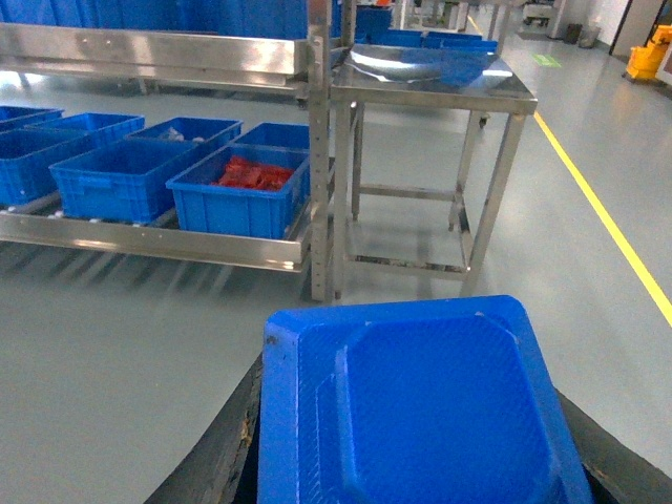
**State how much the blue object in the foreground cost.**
The photo can't show what the blue object cost.

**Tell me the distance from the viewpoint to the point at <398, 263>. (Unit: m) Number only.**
1.50

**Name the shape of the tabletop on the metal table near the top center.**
Rectangular

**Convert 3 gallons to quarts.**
12 quarts

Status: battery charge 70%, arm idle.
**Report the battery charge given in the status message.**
70%

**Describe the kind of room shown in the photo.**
An industrial-style room with metal tables

